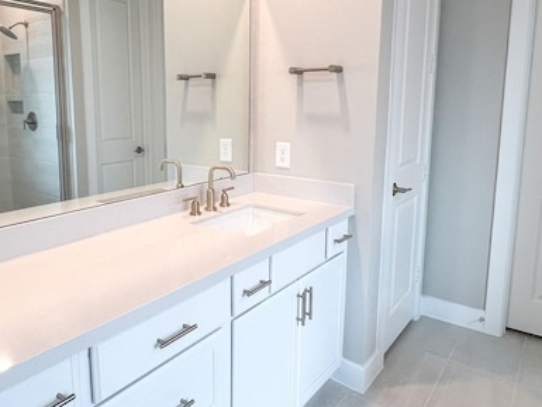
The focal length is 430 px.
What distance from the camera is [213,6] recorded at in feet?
6.36

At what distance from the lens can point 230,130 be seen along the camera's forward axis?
2.12m

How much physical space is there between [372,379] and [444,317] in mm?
859

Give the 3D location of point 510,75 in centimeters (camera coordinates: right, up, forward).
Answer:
(124, 69, 243)

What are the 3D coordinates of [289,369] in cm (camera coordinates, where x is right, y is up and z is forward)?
(5, -60, 169)

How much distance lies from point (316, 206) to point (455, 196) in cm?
113

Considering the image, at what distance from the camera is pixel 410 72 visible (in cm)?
219

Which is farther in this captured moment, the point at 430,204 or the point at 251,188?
the point at 430,204

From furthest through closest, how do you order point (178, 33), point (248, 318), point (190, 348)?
point (178, 33), point (248, 318), point (190, 348)

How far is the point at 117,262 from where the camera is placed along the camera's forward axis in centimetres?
124

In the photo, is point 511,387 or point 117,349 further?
point 511,387

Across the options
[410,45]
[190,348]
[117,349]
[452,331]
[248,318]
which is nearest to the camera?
[117,349]

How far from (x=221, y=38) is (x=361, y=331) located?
1516 millimetres

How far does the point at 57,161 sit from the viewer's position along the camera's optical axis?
1374mm

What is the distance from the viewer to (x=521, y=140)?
8.18ft

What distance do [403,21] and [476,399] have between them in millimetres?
1735

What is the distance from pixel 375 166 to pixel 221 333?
103 centimetres

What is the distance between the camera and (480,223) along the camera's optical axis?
268 cm

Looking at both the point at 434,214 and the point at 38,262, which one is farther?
the point at 434,214

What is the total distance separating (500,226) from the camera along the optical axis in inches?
103

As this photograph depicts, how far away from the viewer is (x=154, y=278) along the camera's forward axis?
1136 mm

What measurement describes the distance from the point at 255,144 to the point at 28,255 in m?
1.25

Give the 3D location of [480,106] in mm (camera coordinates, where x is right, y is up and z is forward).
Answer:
(1141, 550, 2546)
